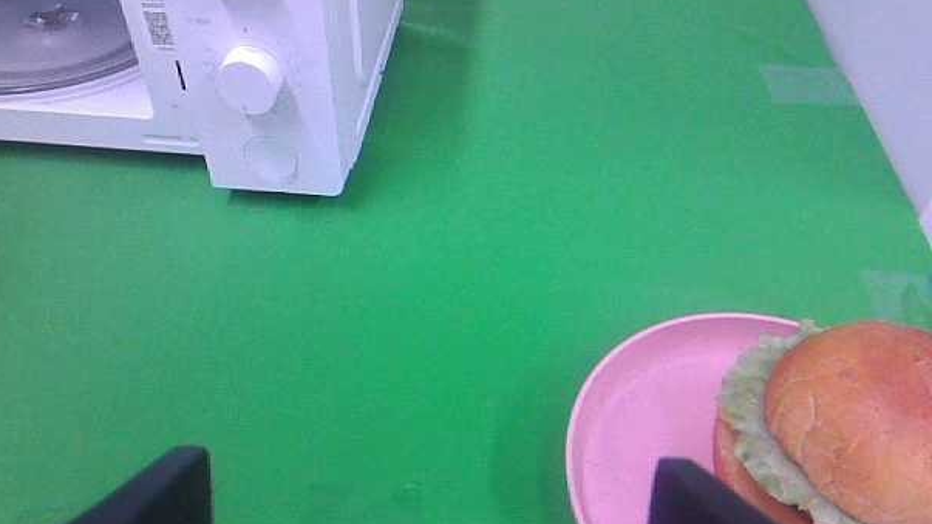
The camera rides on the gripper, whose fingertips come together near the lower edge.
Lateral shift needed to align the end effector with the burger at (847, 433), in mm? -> Approximately 176 mm to the right.
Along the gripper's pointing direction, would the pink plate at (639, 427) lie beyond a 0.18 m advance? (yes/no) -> Yes
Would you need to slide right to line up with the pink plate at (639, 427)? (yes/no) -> Yes
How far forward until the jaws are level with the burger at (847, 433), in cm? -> 18.3 cm ahead.
